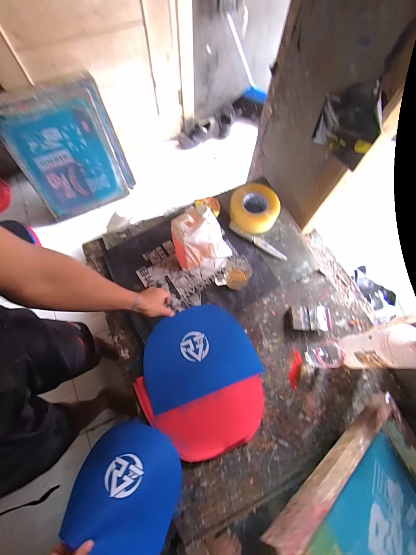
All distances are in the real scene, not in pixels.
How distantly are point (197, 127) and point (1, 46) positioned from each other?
3.280 ft

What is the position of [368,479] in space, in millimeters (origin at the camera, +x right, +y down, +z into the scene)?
(320, 404, 510)

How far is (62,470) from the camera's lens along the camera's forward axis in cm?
107.6

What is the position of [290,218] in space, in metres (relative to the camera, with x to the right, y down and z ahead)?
(0.274, -0.196, 0.848)

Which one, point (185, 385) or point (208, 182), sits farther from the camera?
point (208, 182)

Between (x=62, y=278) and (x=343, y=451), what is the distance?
56.0 centimetres

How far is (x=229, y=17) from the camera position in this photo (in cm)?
124.5

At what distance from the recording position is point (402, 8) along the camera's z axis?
401 millimetres

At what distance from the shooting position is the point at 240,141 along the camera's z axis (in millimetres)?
1841

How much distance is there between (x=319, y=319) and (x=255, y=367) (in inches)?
8.64

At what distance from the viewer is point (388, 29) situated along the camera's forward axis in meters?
0.426

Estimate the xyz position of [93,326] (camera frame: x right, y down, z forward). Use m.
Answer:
(-0.568, 0.242, 1.264)

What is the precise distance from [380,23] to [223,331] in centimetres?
68.8

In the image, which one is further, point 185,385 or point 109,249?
point 109,249

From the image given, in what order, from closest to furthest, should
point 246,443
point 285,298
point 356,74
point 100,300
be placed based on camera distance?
point 100,300
point 356,74
point 246,443
point 285,298

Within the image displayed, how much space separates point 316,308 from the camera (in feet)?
2.361

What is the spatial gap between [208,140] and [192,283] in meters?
1.404

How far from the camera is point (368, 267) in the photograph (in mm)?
1502

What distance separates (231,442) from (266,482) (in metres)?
0.117

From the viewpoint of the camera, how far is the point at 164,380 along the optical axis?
25.93 inches

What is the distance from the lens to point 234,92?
1.625m

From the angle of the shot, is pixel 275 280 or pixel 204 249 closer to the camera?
pixel 204 249

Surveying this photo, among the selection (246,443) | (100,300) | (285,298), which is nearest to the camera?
(100,300)
